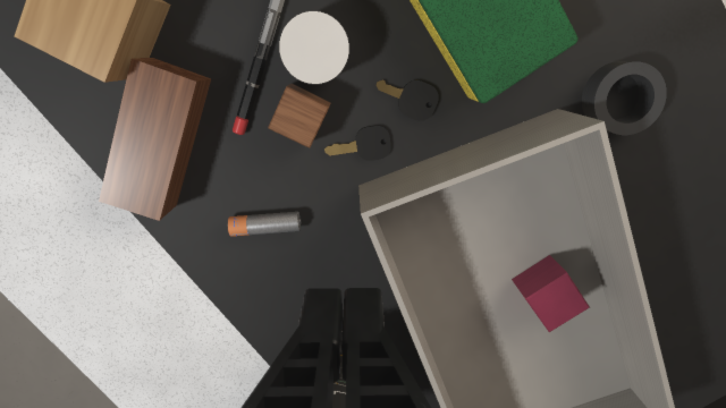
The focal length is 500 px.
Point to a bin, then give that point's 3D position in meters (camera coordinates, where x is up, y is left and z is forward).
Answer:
(500, 240), at (-0.028, -0.103, 0.375)

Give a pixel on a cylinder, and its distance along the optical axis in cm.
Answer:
[314,47], 30.2 cm

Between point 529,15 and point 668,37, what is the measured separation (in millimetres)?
115

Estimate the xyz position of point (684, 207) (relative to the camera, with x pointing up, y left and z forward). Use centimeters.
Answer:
(-0.3, -24.0, 37.5)

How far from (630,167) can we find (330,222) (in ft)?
0.73

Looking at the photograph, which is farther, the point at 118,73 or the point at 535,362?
the point at 535,362

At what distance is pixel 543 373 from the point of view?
0.41 meters

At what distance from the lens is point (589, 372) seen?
1.348ft

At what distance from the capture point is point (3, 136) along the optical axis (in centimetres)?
34.7

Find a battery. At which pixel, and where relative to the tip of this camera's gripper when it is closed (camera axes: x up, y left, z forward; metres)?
[264,223], offset (0.013, 0.064, 0.223)

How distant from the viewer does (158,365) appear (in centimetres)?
40.2

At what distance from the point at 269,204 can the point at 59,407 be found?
153.5 centimetres

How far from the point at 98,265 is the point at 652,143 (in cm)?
41.6

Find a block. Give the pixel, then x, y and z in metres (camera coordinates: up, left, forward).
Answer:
(298, 115), at (0.056, 0.041, 0.318)

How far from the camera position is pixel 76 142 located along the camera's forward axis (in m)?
0.35

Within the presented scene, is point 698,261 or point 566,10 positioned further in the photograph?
point 698,261

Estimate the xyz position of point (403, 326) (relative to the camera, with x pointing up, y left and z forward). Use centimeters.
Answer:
(-9.7, -3.2, 39.8)

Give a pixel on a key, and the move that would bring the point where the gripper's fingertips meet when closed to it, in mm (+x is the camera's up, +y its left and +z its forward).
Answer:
[365, 144], offset (69, -7, 220)

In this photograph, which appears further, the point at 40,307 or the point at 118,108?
the point at 40,307

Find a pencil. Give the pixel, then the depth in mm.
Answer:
(258, 66), 330 mm

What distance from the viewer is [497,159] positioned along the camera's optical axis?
0.974ft

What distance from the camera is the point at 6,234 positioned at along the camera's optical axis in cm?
36.7

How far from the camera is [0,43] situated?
1.080ft
